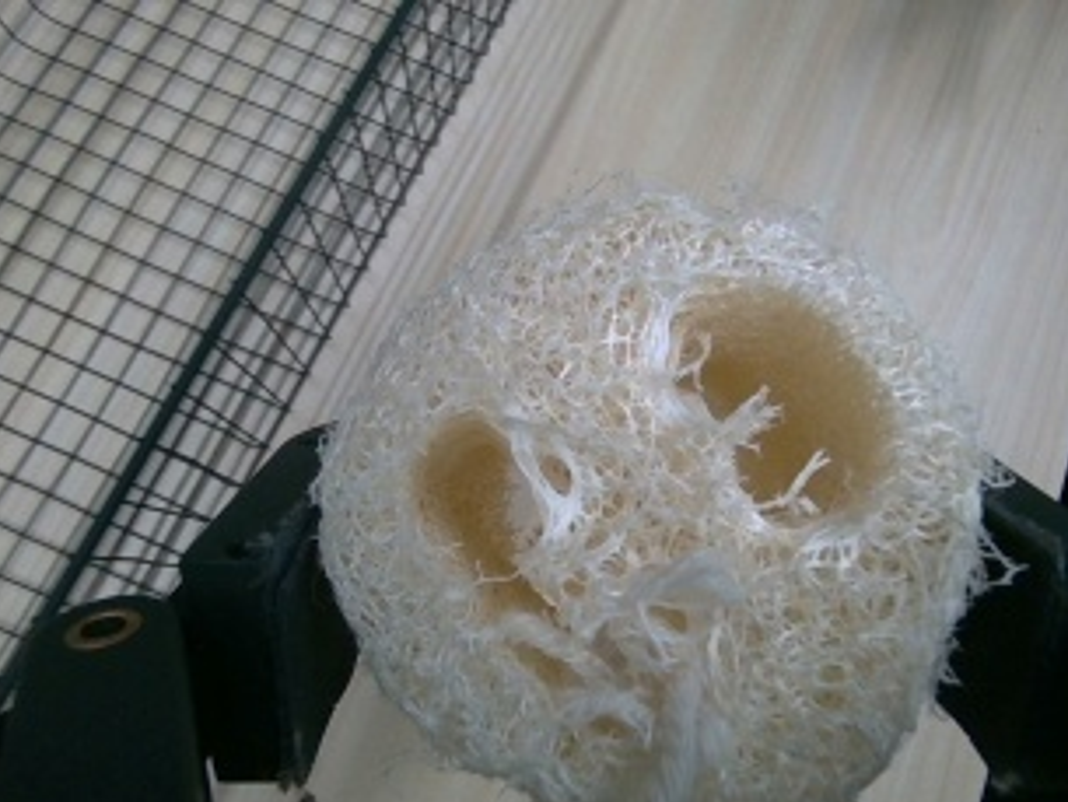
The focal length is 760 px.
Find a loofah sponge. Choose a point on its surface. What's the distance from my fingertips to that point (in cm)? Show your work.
Where the fingertips would meet: pixel (618, 471), depth ≈ 11.4 cm
Loofah sponge: pixel (649, 485), depth ≈ 6.7 cm
Ahead = object depth - fingertip depth = 6.7 - 11.4 = -4.7 cm
Right of the fingertips ≈ -0.1 cm
Down from the fingertips ≈ -0.2 cm
Distance = sqrt(ahead^2 + right^2 + down^2) = sqrt((-4.7)^2 + (-0.1)^2 + (-0.2)^2) = 4.7 cm
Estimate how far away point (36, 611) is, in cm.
22.1
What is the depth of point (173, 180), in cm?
25.3
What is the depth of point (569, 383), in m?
0.07
